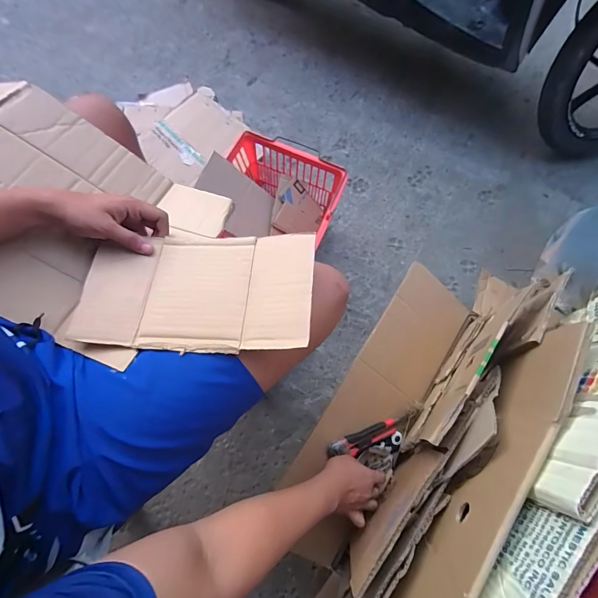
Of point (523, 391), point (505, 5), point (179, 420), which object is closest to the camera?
point (179, 420)

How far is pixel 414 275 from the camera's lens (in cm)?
68.0

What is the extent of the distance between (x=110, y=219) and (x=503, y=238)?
1.017 metres

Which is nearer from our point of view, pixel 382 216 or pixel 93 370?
pixel 93 370

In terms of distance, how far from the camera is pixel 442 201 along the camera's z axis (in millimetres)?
1045

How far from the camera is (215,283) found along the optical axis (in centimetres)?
43.1

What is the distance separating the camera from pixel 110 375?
38.9 centimetres

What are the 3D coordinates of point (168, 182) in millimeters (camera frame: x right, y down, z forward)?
(-208, -186, 544)

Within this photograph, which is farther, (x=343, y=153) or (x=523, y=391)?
(x=343, y=153)

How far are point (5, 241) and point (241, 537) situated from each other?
17.56 inches

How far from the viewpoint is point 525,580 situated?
1.032ft

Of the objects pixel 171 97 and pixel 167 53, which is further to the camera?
pixel 167 53

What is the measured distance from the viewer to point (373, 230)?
1028mm

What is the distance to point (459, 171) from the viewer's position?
107.0 centimetres

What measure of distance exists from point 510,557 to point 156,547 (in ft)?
1.145

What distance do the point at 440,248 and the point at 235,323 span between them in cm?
80.6

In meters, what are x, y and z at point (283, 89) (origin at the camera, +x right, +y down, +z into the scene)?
(-0.053, -0.697, 1.136)

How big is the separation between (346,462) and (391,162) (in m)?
0.898

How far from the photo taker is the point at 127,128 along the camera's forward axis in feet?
1.845

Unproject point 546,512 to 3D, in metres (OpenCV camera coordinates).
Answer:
(0.250, 0.216, 0.345)

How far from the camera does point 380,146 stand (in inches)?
42.78

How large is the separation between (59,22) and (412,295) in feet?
4.858

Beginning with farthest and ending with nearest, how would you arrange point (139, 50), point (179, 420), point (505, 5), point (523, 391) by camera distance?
point (139, 50), point (505, 5), point (523, 391), point (179, 420)
